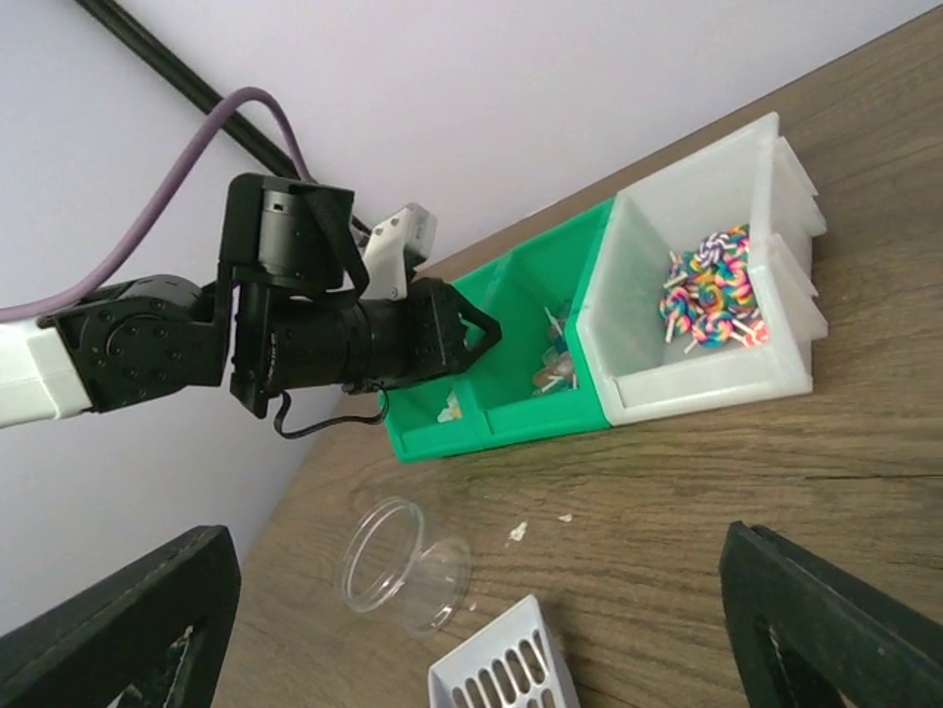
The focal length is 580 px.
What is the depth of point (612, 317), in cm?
36.9
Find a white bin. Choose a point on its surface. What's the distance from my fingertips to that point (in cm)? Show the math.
Where the fingertips would meet: at (478, 561), depth ≈ 9.5 cm
White bin: at (741, 165), depth ≈ 38.4 cm
Ahead = object depth - fingertip depth = 38.4 - 9.5 = 28.9 cm
Right of the fingertips ≈ 18.3 cm
Down from the fingertips ≈ -16.1 cm
Distance = sqrt(ahead^2 + right^2 + down^2) = sqrt(28.9^2 + 18.3^2 + (-16.1)^2) = 37.8 cm
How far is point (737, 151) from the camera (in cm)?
37.9
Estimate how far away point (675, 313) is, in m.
0.396
